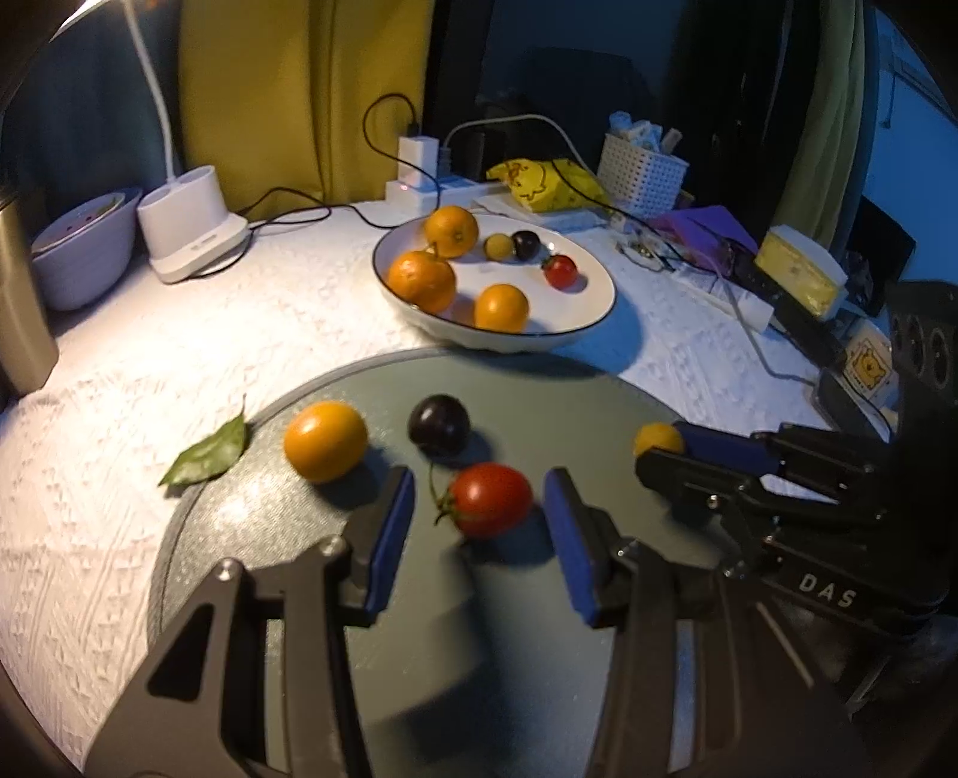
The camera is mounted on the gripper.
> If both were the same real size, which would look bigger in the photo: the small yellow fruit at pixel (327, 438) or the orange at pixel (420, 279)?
the small yellow fruit
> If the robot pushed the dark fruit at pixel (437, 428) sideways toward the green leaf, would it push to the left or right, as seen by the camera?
left
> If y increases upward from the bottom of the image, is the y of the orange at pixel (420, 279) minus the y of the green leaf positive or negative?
positive
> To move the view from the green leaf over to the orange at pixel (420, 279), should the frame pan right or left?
right
